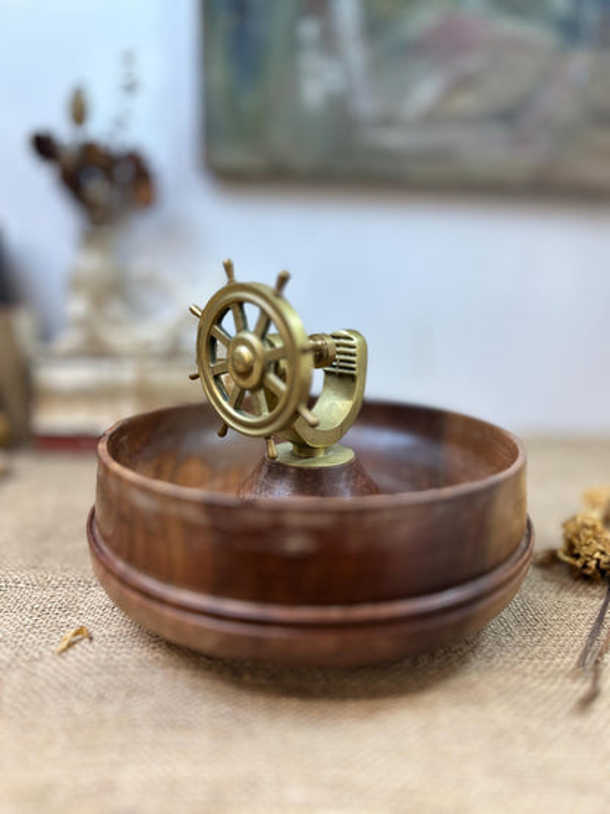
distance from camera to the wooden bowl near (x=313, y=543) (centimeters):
47
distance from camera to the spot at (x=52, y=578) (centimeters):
64
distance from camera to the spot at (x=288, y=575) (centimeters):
48
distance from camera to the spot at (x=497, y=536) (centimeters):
51
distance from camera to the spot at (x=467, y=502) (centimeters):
49
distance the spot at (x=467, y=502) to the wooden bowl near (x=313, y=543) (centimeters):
8
